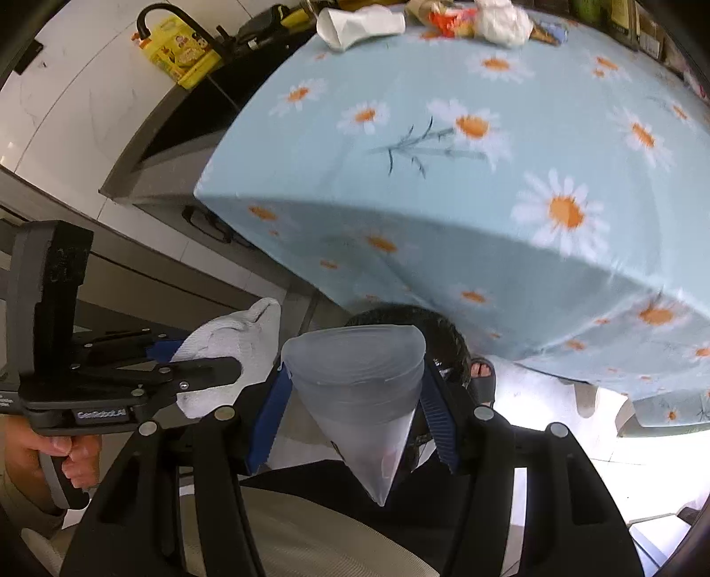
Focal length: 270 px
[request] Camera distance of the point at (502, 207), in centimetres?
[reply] 11.4 centimetres from the camera.
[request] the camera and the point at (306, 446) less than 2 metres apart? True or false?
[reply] True
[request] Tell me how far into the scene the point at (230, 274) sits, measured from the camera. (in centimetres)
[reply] About 89.3 centimetres.
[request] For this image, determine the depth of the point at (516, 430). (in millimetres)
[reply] 66 millimetres or so.
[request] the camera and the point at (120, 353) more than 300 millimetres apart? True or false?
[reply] False
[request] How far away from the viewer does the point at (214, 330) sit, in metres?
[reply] I'd say 0.151 metres.
